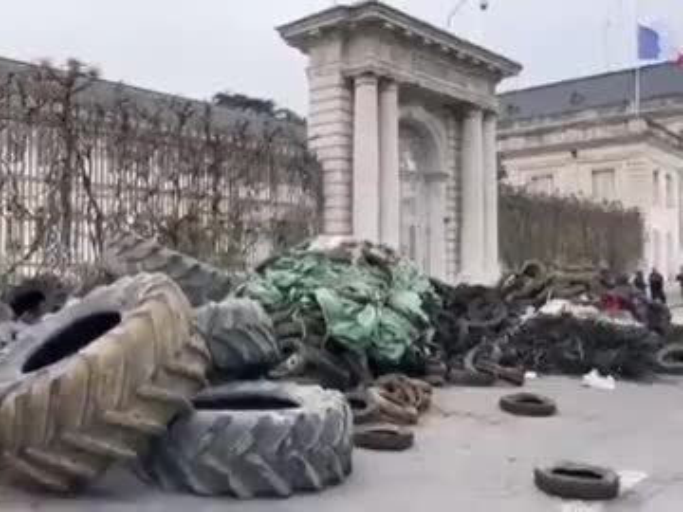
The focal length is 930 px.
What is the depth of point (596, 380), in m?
8.758
